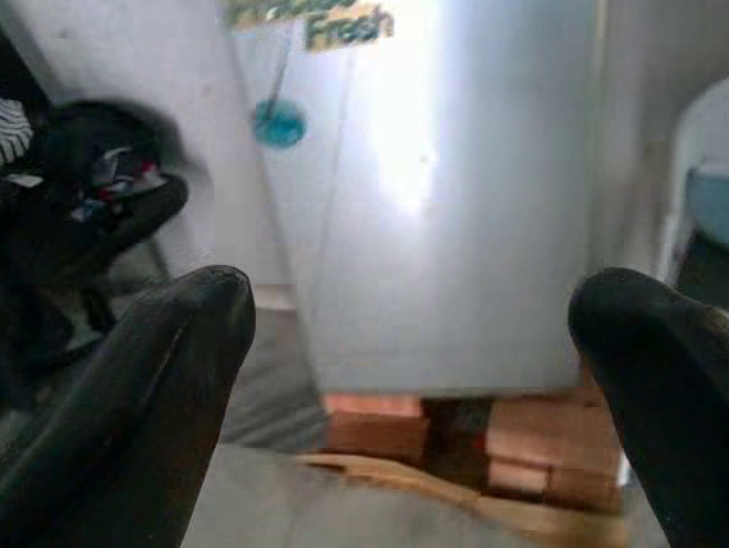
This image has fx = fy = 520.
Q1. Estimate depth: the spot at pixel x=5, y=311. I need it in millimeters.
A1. 895 millimetres

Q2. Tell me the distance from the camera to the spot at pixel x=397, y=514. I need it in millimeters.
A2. 859 millimetres

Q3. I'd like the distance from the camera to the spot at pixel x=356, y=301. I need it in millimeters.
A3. 810 millimetres

